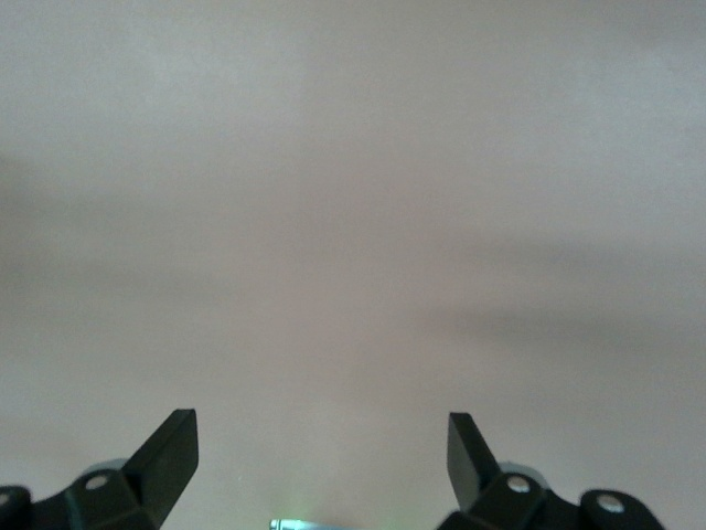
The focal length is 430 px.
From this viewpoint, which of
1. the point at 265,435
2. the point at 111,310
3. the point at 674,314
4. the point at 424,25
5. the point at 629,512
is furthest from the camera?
the point at 265,435

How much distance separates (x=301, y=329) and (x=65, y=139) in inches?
14.51

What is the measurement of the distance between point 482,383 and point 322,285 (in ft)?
0.826

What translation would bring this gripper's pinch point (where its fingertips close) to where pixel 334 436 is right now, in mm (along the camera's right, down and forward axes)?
(-19, 183, 445)

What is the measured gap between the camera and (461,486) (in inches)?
5.10

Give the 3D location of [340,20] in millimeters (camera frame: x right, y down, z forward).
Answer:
(-17, -264, 455)

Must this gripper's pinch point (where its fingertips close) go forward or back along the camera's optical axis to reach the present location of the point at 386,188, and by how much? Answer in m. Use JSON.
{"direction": "forward", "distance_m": 0.339}

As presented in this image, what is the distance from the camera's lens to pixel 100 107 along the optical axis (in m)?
0.496

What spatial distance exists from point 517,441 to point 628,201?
34.7cm

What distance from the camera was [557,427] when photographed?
1.914ft

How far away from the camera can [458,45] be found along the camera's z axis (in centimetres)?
45.5

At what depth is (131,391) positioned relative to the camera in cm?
60.9

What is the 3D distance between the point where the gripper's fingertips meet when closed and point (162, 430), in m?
0.060

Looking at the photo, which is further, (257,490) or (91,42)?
(257,490)

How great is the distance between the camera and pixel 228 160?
19.87 inches

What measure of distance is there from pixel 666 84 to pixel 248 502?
2.548 feet

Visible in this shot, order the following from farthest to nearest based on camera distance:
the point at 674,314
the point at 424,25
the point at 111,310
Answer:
the point at 111,310 > the point at 674,314 > the point at 424,25

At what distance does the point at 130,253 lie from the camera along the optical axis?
54.7 centimetres

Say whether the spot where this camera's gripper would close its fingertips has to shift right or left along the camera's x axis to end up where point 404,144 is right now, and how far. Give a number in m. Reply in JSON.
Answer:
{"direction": "right", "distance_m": 0.066}

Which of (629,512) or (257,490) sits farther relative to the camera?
(257,490)

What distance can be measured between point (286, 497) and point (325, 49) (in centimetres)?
62.2

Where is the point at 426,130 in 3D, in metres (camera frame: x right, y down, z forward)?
(0.080, -0.153, 0.482)

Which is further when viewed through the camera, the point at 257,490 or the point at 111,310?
the point at 257,490

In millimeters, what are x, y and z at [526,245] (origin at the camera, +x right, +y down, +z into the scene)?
(206, -25, 513)

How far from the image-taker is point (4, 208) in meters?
0.539

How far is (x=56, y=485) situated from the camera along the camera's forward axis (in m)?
0.667

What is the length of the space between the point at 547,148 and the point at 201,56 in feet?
1.321
